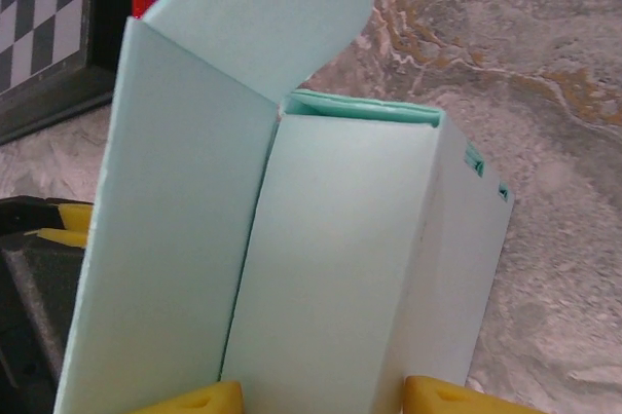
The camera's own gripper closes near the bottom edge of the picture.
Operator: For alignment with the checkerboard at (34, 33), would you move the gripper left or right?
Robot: left
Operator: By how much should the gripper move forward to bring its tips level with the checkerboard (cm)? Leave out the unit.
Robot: 30.1
